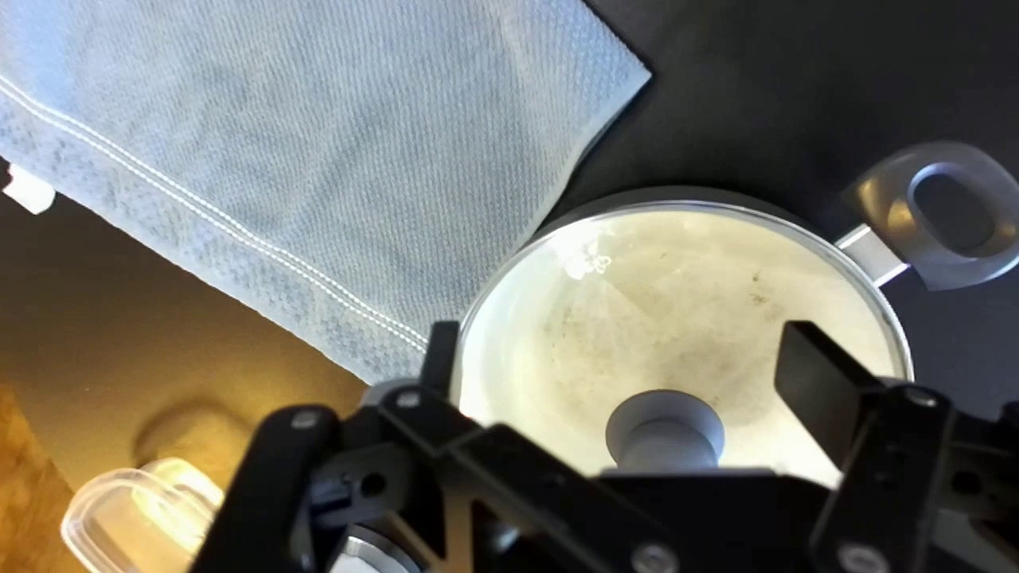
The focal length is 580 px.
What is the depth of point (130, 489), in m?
0.557
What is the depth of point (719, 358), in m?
0.416
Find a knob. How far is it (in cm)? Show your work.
Position in the image: (669, 430)
Edge pixels: (606, 431), (724, 431)
Size in the image = 724 - 606 = 118 px
True size ~ 6.4 cm
Distance = focal length * true size / size in the image = 580 * 6.4 / 118 = 31.5 cm
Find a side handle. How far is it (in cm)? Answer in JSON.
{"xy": [954, 214], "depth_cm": 28.7}
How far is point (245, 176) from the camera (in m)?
0.426
